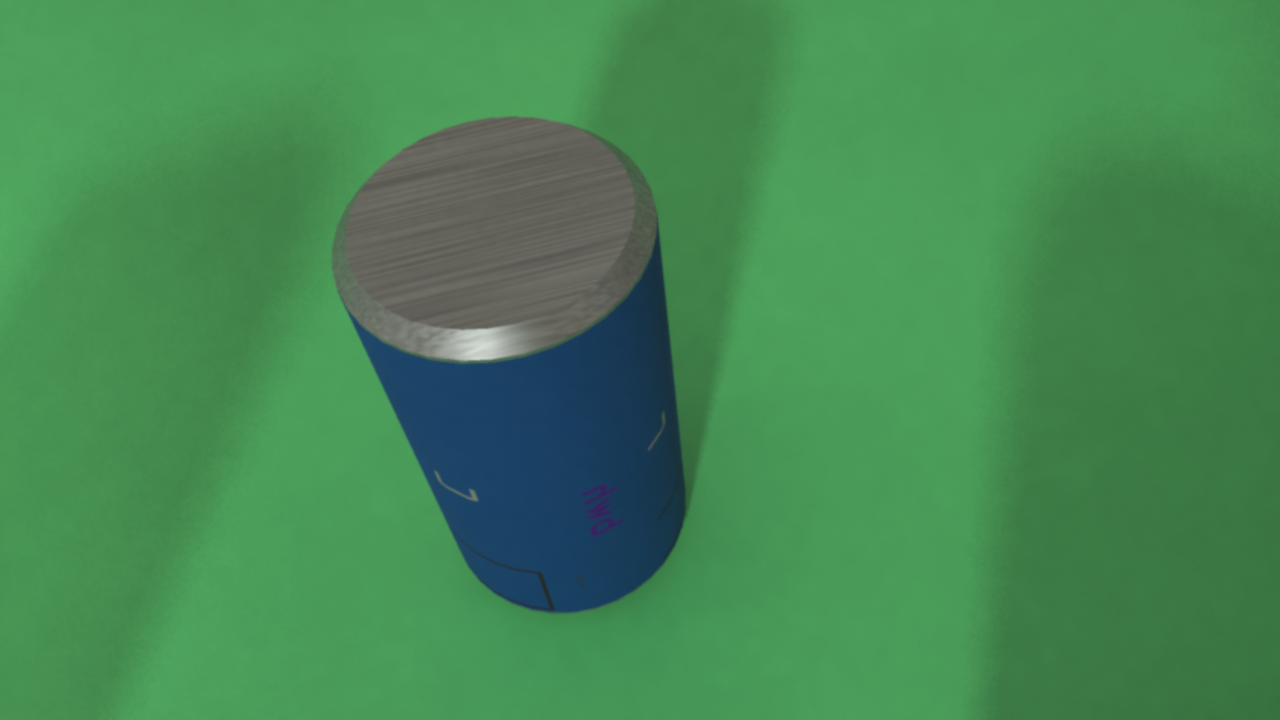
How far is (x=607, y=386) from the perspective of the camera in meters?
0.222

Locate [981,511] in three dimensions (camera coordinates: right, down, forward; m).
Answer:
(0.095, 0.042, 0.305)

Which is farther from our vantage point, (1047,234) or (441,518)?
(1047,234)

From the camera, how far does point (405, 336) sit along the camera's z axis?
0.204 meters

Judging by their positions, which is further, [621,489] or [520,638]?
[520,638]

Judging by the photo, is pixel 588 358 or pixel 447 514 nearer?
pixel 588 358

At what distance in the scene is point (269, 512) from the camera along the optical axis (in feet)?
1.064

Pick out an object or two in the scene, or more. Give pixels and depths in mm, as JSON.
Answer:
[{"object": "can", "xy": [525, 352], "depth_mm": 202}]

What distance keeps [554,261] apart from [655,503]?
0.085 m

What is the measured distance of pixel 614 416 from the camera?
0.231 m

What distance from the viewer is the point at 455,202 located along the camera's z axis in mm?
221

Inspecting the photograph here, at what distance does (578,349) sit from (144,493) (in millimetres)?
191

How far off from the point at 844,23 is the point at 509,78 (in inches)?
5.31

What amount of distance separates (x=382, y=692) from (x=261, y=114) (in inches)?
9.78

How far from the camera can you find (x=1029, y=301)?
34.7cm

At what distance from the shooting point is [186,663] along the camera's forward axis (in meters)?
0.298

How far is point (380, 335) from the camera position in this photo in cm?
20.7

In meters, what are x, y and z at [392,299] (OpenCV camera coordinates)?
(-0.047, -0.011, 0.207)
